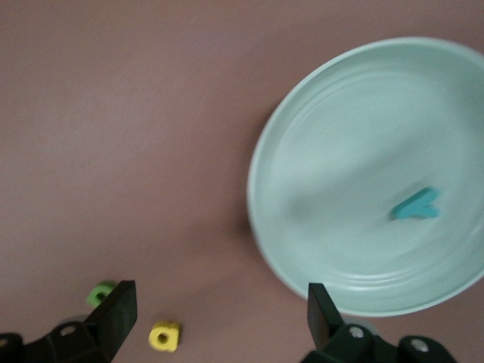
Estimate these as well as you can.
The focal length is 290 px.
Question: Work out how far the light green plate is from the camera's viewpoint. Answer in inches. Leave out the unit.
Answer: 8.4

